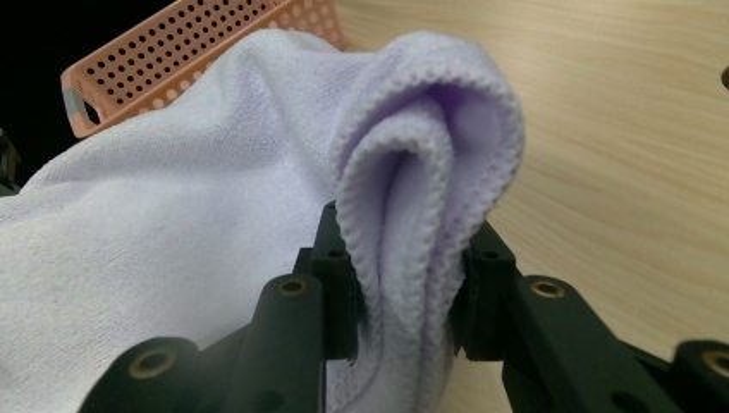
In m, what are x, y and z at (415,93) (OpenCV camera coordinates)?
(0.009, -0.020, 0.065)

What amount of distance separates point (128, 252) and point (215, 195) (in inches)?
1.63

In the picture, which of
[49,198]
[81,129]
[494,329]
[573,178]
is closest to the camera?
[494,329]

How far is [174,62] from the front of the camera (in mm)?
519

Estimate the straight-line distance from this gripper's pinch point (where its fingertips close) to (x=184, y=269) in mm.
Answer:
83

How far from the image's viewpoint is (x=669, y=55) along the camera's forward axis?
0.285m

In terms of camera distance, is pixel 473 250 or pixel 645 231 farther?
pixel 645 231

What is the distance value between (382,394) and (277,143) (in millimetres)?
112

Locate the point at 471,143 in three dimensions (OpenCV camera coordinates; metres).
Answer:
(0.021, -0.012, 0.071)

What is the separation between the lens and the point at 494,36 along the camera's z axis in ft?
1.200

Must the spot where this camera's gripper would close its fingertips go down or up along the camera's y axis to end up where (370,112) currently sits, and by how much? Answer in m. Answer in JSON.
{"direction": "up", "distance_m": 0.023}

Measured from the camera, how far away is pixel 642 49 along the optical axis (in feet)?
0.975

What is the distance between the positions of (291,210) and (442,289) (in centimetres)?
9.2

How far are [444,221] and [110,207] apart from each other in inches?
5.19

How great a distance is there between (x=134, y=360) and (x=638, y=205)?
0.859 ft

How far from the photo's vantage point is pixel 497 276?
76 millimetres

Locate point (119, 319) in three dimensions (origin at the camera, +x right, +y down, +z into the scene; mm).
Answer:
(-81, 38, 123)

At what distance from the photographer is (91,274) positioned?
0.412 ft

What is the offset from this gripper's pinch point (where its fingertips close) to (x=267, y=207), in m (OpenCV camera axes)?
(-0.050, -0.006, 0.048)

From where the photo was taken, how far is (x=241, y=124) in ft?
0.530

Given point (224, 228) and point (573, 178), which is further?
point (573, 178)

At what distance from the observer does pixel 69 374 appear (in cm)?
11.1

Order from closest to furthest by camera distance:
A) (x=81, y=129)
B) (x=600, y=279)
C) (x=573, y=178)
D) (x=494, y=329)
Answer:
(x=494, y=329) < (x=600, y=279) < (x=573, y=178) < (x=81, y=129)

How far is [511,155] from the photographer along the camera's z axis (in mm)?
67

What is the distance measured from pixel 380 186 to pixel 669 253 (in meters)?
0.208

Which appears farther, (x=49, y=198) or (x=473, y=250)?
(x=49, y=198)

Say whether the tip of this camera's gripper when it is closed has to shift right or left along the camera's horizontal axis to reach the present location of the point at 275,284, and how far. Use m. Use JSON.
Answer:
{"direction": "left", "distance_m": 0.026}
